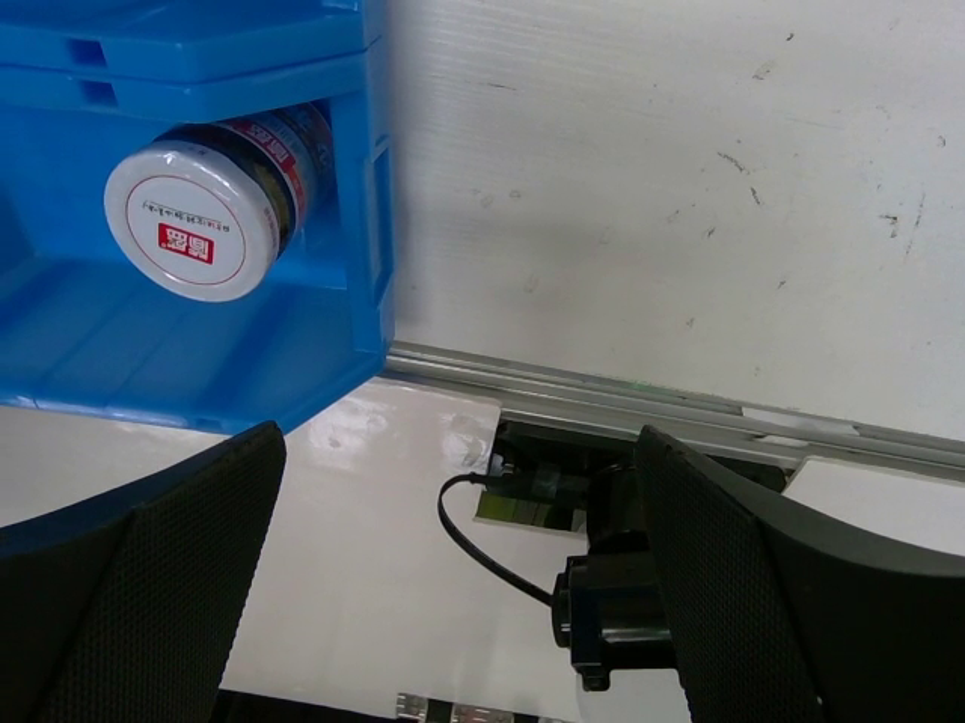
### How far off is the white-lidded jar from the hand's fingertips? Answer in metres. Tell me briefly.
Distance from the fingertips to the white-lidded jar: 0.130 m.

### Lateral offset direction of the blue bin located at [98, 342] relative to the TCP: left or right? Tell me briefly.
Measured against the claw, the blue bin lies left.

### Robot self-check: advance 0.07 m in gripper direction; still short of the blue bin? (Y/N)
Y.

